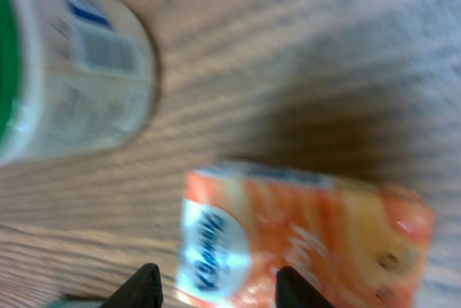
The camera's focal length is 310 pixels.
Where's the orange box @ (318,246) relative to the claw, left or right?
right
